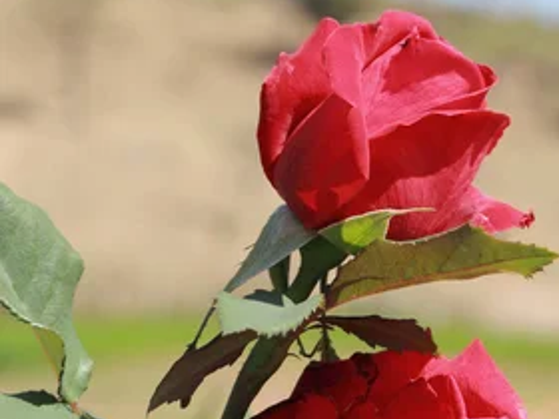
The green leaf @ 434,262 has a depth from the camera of 24.1 inches.
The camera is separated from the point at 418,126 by 24.3 inches.
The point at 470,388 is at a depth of 25.0 inches.
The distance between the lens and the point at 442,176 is 24.4 inches.
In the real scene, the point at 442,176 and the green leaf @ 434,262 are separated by 0.9 inches, point to point.
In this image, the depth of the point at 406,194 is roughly 24.5 inches.
